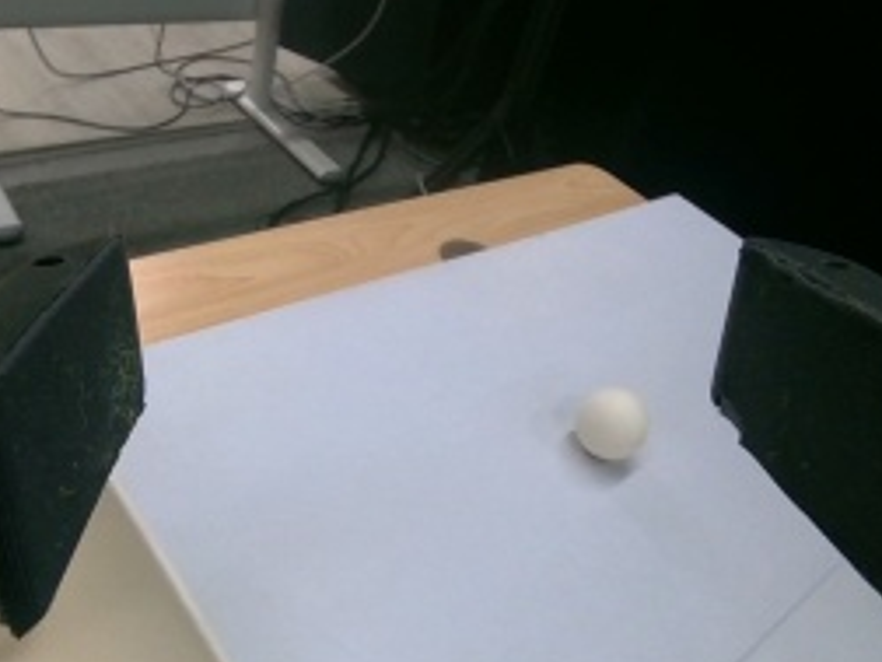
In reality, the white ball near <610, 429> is 3.7 cm wide.
